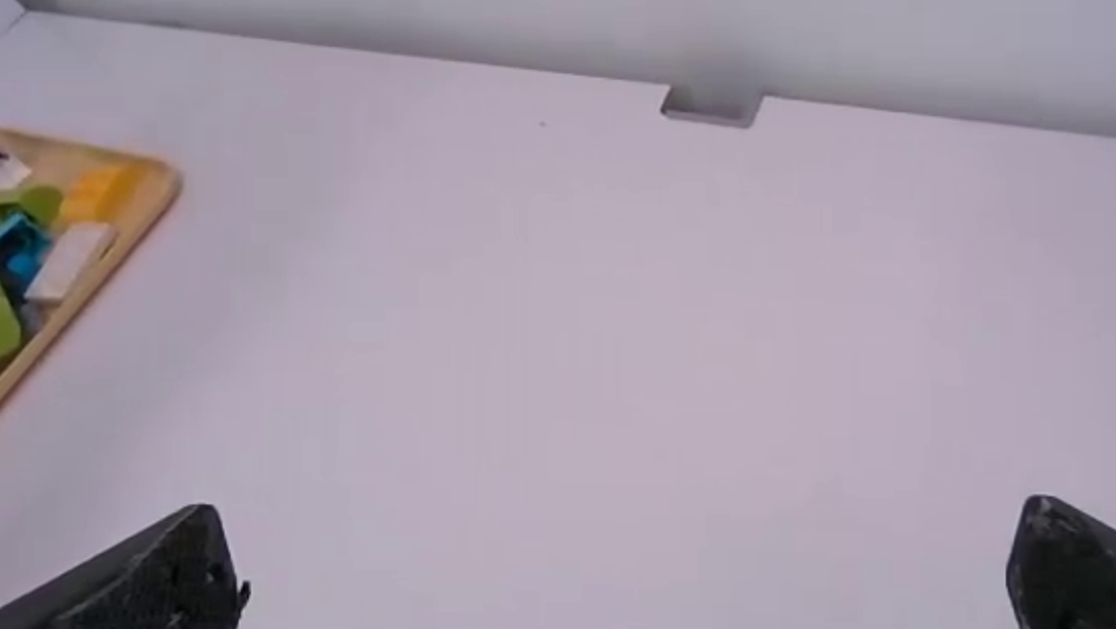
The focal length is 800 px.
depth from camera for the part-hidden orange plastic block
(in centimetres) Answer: 58.0
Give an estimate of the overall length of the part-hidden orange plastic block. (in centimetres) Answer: 6.1
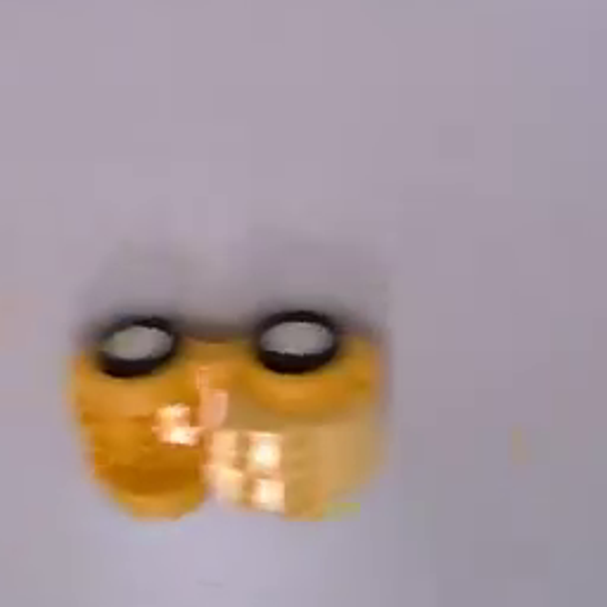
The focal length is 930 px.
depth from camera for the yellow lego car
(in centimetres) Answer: 26.3
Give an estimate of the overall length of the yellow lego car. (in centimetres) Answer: 9.3
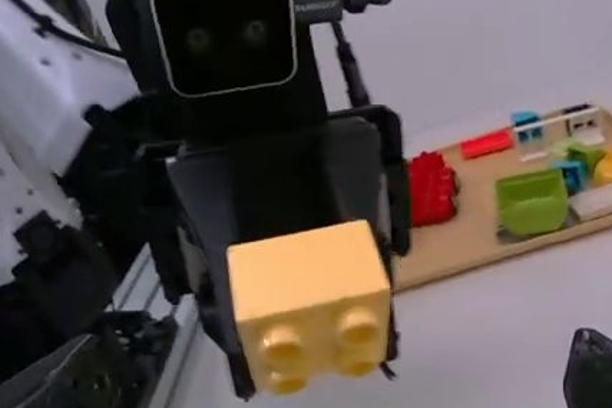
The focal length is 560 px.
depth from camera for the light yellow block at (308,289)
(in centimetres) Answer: 11.6
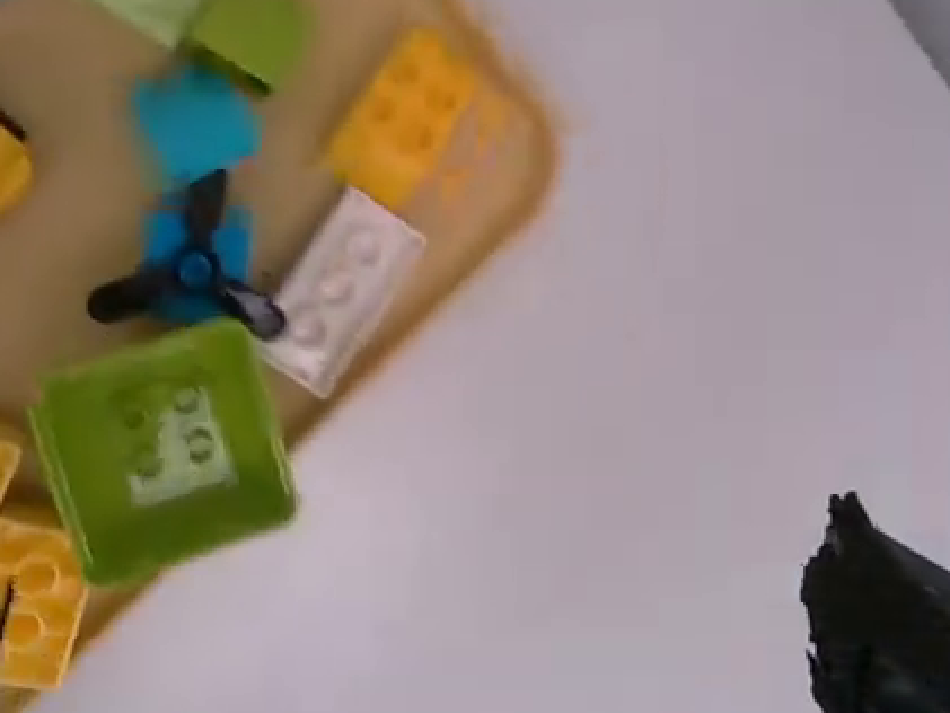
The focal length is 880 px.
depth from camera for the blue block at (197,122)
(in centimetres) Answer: 27.6
